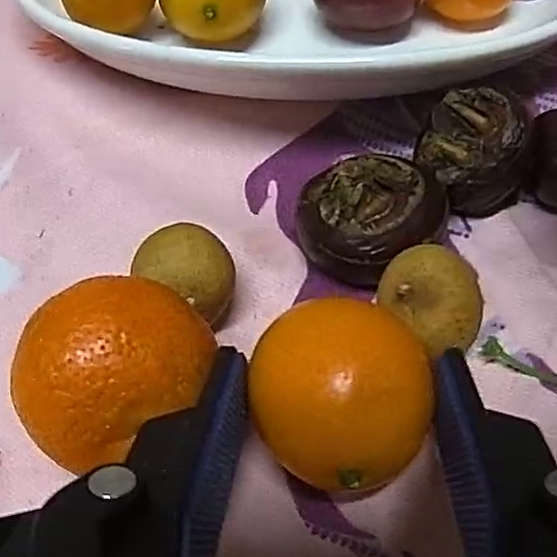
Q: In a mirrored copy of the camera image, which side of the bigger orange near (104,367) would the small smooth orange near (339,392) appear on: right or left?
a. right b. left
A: b
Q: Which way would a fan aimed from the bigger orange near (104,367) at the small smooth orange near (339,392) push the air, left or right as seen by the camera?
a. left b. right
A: b
